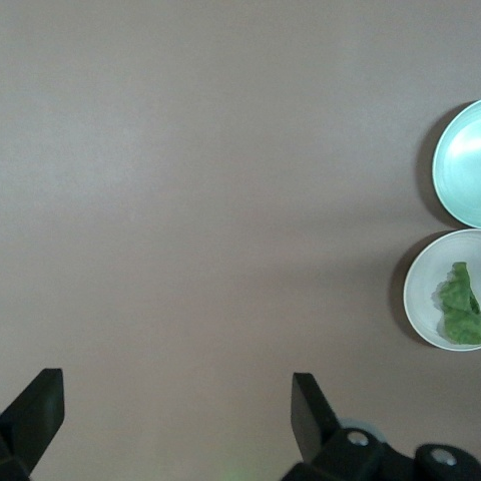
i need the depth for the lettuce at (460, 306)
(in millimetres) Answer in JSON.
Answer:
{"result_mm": 600}
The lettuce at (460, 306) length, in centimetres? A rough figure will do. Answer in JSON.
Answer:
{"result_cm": 12}
